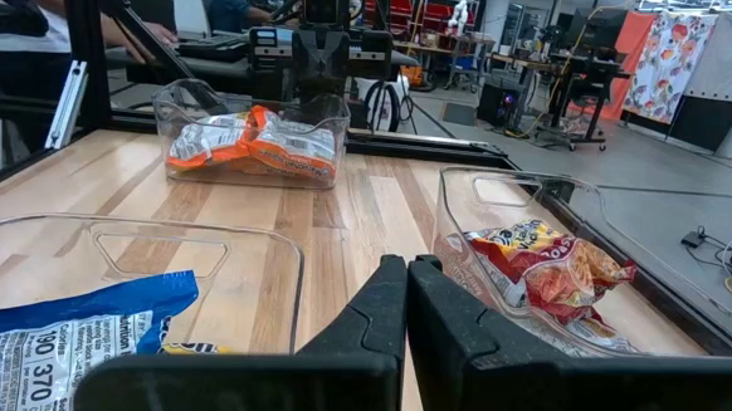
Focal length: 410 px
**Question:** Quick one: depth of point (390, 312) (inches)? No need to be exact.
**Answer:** 3in, roughly.

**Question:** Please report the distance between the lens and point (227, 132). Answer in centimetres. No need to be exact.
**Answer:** Somewhere near 57cm.

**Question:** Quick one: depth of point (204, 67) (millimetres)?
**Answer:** I'd estimate 1137mm.

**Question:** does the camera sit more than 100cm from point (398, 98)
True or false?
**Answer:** True.

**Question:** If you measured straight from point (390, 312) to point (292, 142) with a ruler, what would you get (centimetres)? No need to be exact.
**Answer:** It comes to 53cm.

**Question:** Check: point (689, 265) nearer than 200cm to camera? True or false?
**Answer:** False.

